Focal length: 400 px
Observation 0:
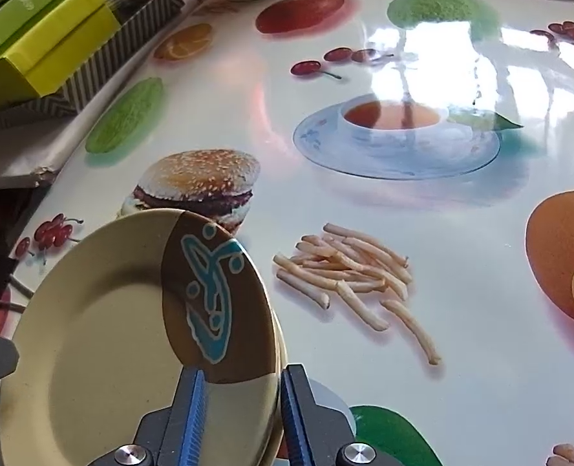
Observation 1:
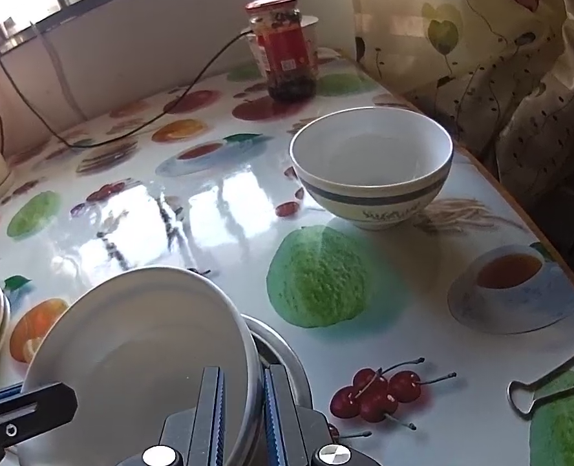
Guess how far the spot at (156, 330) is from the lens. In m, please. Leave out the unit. 0.160
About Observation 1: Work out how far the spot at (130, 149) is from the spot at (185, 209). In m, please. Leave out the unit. 0.205
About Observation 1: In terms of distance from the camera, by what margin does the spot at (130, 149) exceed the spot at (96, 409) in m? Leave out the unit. 0.349
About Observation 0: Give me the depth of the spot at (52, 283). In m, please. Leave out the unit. 0.167
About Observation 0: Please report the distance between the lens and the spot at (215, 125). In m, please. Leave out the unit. 0.251
